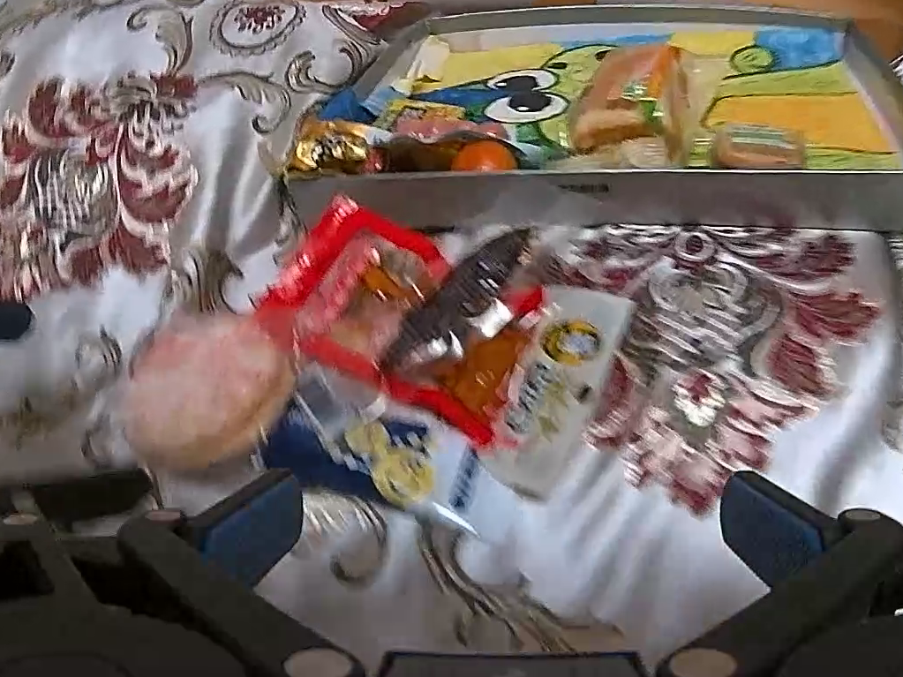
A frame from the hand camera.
The vertical direction in the picture that takes the orange sweet to the white-and-yellow packet at 557,385 is down.
In image terms, the vertical direction the blue packet at 380,456 must move to reach the dark bar is up.
In the image, the round pink cake is, relative to the red packet at 373,313, on the left.
Relative to the grey tray at 602,206, the red packet at 373,313 is on the left in the image.
The round pink cake is the target; the vertical direction the orange sweet needs to travel in the image is down.
Carrying the round pink cake to the orange sweet means a horizontal move to the right in the frame.
direction to move the dark bar to reach the round pink cake, left or right: left
To get the red packet at 373,313 to the position of the white-and-yellow packet at 557,385, move it in camera terms 77mm to the right, 28mm down and 29mm back.
